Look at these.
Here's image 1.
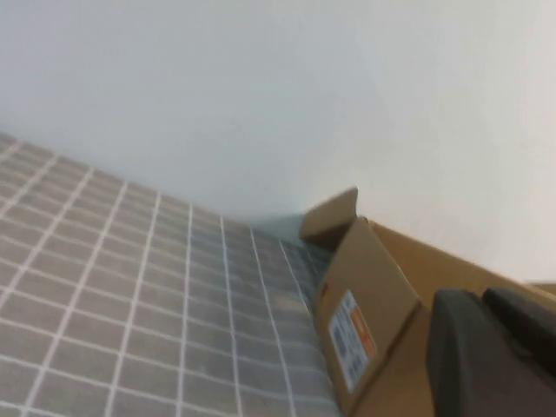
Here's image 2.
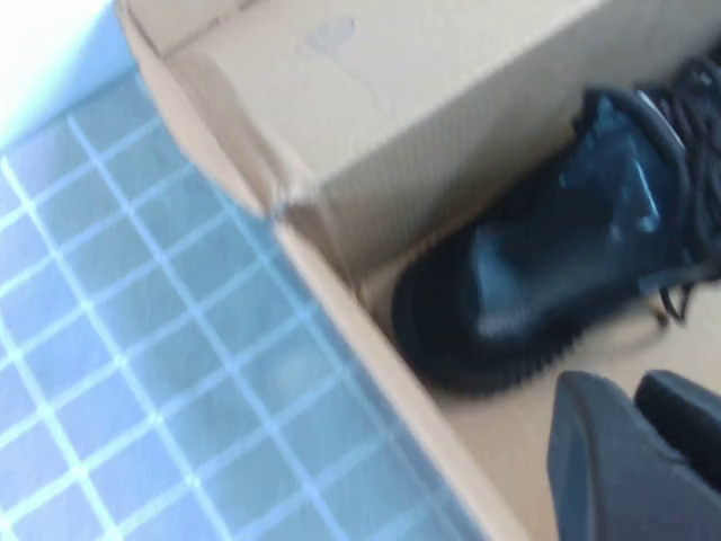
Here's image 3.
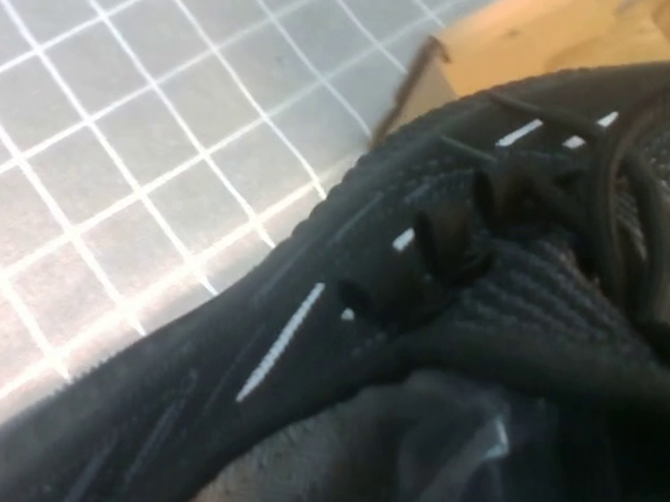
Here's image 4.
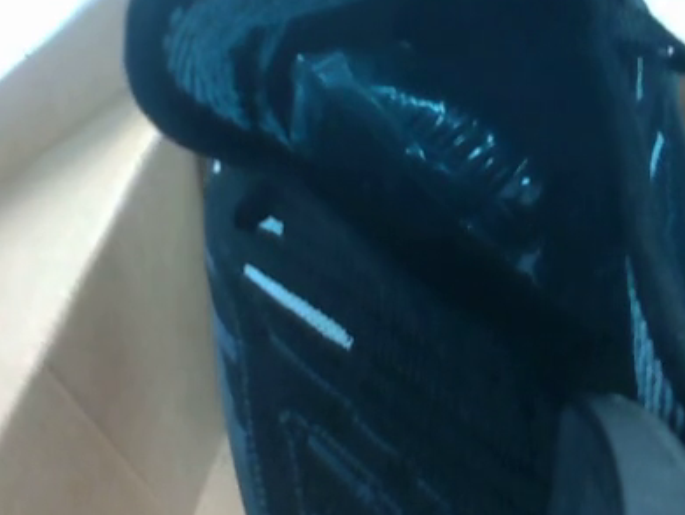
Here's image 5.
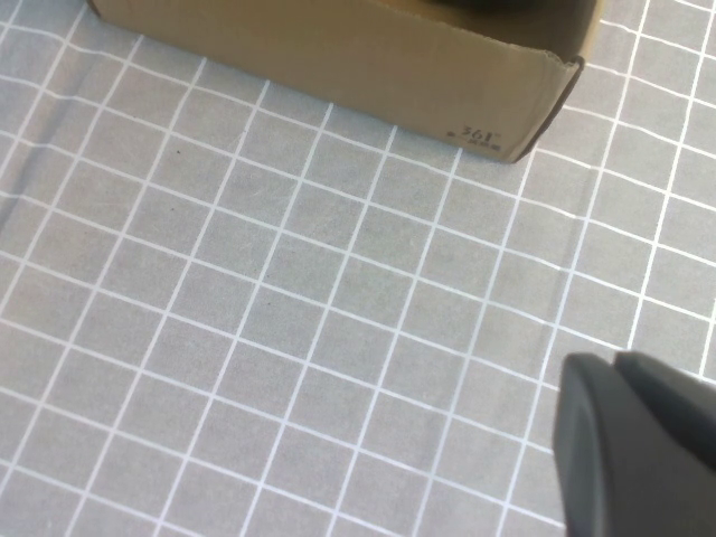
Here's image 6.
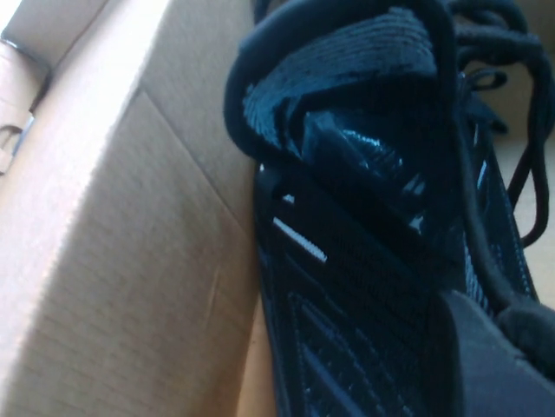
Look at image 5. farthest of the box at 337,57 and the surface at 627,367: the box at 337,57
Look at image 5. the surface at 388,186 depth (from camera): 46.3 cm
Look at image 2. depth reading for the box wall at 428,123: 26.8 cm
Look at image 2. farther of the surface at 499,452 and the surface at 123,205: the surface at 123,205
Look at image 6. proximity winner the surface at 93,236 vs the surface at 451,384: the surface at 451,384
